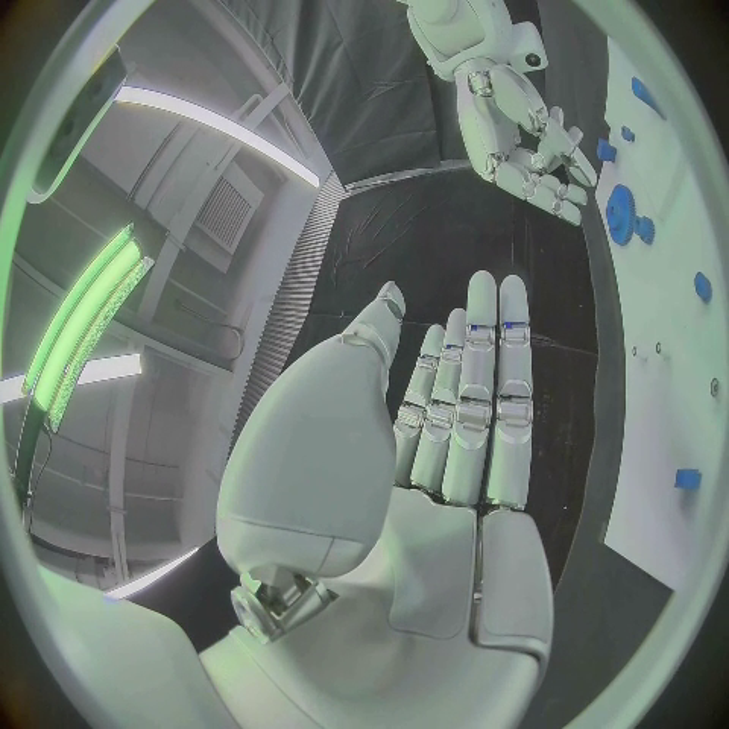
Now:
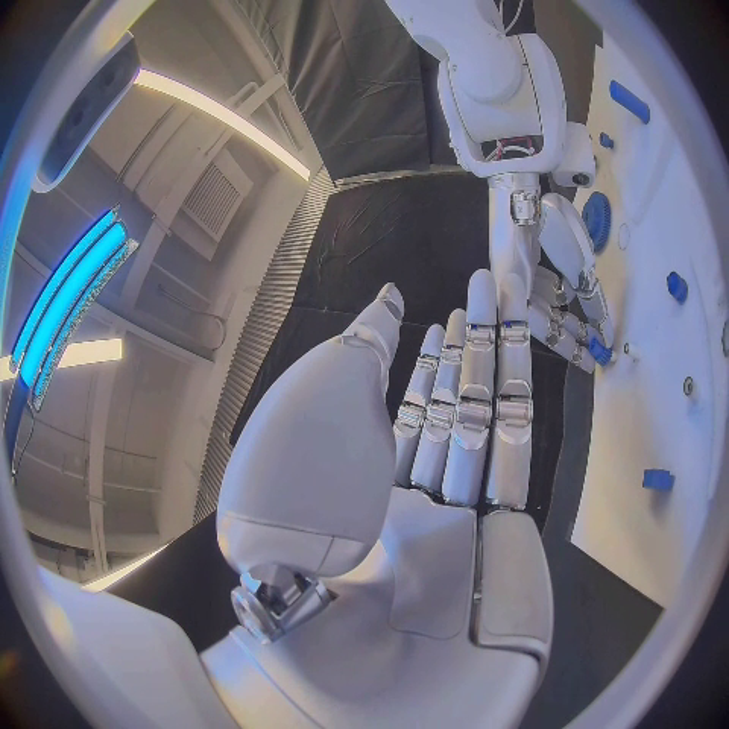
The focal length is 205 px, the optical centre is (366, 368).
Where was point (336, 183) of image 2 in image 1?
[346, 187]
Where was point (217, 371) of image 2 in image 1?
[237, 380]
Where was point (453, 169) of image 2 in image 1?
[465, 164]
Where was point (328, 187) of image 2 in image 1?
[339, 193]
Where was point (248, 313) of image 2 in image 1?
[265, 323]
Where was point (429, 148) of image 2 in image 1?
[439, 144]
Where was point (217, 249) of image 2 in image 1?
[232, 262]
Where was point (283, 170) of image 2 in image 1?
[292, 179]
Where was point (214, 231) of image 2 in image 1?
[228, 244]
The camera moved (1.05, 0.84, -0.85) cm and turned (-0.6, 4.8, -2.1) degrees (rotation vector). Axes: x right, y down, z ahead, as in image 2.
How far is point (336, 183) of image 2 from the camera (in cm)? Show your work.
Match in image 1: (346, 187)
Lens distortion: too large to triangulate
Estimated depth ≈ 119.8 cm
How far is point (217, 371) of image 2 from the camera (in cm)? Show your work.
Match in image 1: (237, 380)
Lens distortion: too large to triangulate
Estimated depth ≈ 133.8 cm
